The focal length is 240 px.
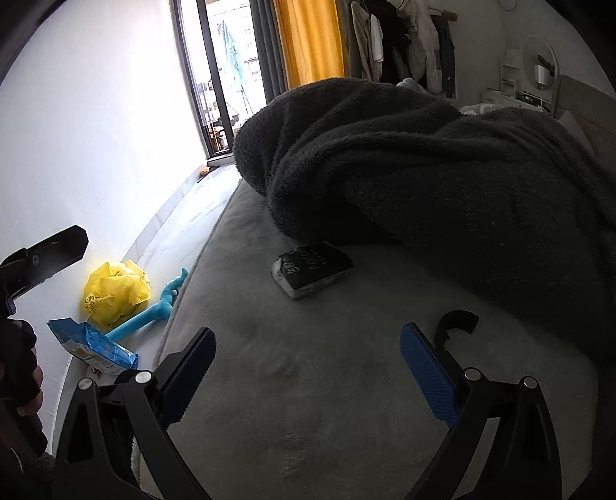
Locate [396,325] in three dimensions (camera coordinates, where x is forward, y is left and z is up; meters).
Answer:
(0.197, -0.080, -0.059)

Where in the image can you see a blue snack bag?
(92, 345)

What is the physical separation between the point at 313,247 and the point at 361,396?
0.539ft

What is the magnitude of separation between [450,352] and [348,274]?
0.13 m

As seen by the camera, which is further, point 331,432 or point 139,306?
point 139,306

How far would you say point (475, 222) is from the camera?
16.6cm

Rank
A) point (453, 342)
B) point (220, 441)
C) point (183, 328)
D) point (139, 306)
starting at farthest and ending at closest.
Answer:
point (139, 306) > point (183, 328) > point (453, 342) > point (220, 441)

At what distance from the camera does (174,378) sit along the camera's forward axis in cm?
6.8

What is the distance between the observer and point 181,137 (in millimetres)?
1568

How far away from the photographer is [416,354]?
90 millimetres

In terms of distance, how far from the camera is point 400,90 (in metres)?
0.25

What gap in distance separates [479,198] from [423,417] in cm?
18.7

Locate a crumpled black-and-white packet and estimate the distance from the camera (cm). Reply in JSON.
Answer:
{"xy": [312, 269], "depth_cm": 23.3}

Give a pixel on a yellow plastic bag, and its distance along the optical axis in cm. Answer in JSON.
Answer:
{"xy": [115, 292], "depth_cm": 73.5}

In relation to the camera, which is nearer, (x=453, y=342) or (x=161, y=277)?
(x=453, y=342)

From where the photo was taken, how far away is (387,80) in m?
1.21

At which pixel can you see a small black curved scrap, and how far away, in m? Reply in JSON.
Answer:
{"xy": [456, 320], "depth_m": 0.180}

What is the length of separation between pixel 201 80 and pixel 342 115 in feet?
7.44

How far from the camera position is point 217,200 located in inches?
57.11

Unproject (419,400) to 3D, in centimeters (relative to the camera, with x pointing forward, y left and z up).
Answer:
(14.1, -8.5, -10.7)

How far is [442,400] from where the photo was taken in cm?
6.4
